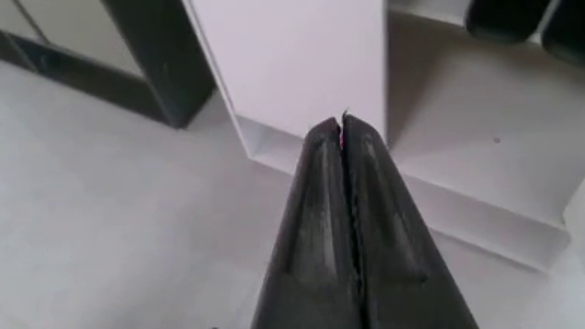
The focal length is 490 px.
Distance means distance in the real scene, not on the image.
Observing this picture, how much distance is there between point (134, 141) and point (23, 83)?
389 mm

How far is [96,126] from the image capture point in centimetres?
111.4

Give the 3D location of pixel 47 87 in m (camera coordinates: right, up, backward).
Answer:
(-0.593, 0.186, -1.204)

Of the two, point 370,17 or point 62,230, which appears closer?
point 370,17

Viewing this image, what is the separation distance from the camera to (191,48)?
0.999 metres

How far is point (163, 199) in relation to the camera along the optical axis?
98.7 cm

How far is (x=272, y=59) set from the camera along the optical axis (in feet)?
2.241

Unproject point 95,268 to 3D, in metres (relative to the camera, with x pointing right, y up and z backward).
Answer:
(-0.368, -0.193, -0.933)

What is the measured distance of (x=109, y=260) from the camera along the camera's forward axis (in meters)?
0.936

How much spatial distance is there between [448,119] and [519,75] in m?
0.142

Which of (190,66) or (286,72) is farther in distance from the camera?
(190,66)

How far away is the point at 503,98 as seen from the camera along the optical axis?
0.781m

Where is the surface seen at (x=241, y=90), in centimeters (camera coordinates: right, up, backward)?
(-8.2, 11.8, -78.7)

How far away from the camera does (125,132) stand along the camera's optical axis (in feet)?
3.582

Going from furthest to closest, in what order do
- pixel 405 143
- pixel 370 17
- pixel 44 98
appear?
pixel 44 98 → pixel 405 143 → pixel 370 17

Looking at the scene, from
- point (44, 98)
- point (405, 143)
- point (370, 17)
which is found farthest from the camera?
point (44, 98)

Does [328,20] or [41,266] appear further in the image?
[41,266]

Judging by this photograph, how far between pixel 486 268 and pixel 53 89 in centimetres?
103.6

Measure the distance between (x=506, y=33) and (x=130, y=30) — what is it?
61.0cm

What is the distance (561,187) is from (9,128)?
1.142m

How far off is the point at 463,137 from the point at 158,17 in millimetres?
570

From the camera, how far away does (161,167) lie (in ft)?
3.370

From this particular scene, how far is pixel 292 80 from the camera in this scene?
70.1 centimetres
